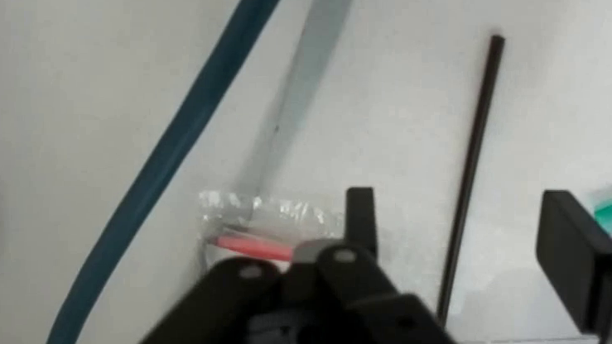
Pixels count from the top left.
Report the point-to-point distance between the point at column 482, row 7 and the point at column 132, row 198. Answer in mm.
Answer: 113
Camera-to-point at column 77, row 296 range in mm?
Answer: 187
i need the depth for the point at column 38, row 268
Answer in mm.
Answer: 237
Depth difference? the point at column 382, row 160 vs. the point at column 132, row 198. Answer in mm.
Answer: 28
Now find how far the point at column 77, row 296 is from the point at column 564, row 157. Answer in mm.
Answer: 158
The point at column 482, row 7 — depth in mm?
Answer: 172
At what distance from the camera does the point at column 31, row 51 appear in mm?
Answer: 193
